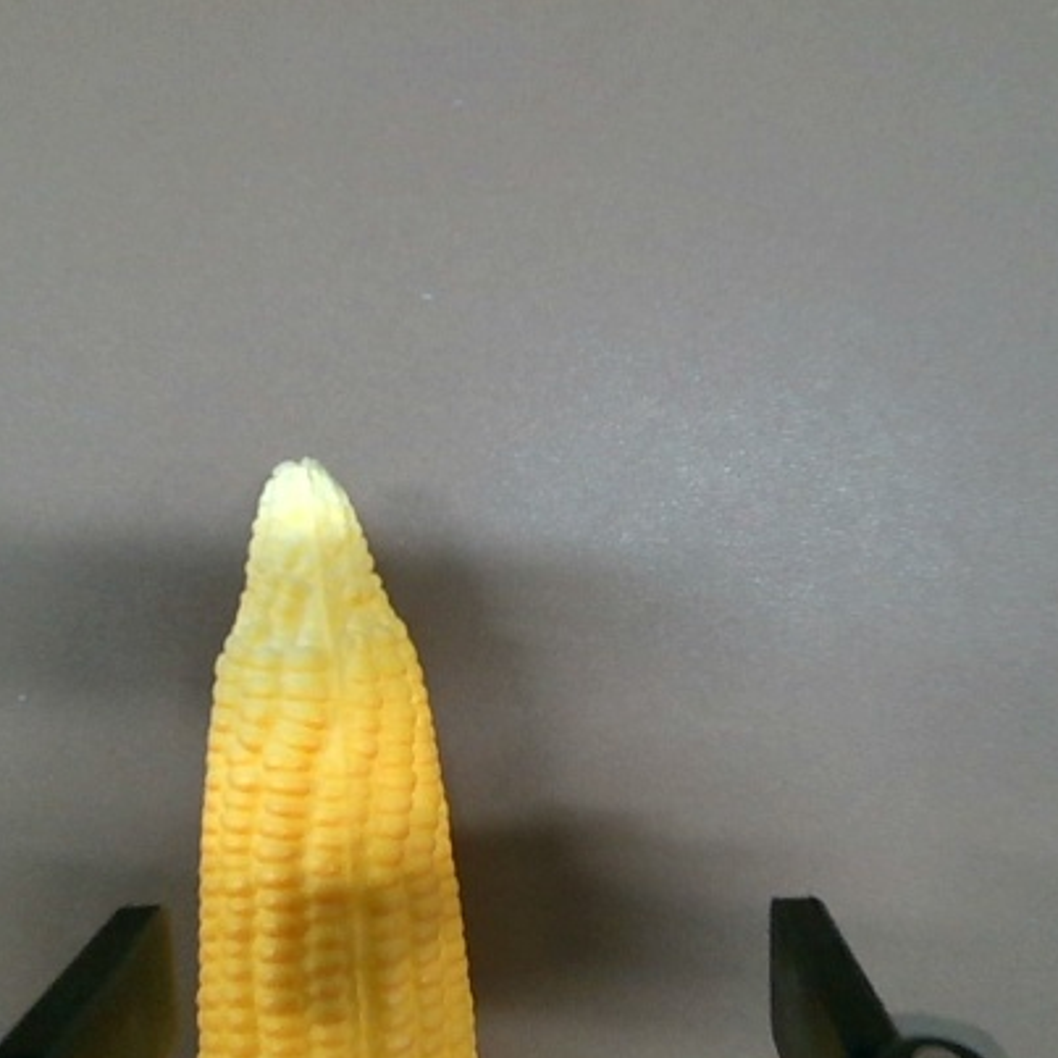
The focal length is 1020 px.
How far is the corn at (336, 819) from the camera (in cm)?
17.1
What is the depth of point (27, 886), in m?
0.204
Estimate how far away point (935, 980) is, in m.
0.205
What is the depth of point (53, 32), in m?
0.203
